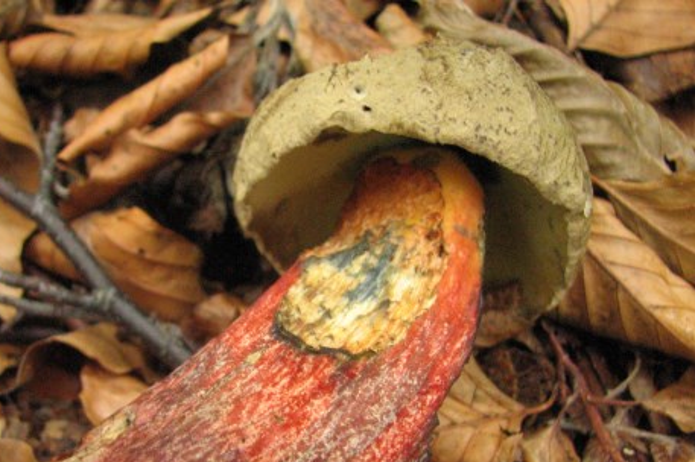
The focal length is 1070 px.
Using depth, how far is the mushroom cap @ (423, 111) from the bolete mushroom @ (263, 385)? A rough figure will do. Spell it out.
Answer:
Sixty-three millimetres.
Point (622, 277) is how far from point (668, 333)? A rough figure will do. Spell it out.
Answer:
Eighteen millimetres.
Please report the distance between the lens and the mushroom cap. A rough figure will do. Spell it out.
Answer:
Two hundred seven millimetres.
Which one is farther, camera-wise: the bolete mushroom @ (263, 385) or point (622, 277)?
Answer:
Point (622, 277).
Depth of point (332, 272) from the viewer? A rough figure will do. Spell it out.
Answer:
Two hundred twenty-nine millimetres.
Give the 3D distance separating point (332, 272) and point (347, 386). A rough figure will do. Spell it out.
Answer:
Twenty-eight millimetres.
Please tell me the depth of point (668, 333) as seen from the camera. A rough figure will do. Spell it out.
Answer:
Two hundred sixty-one millimetres.
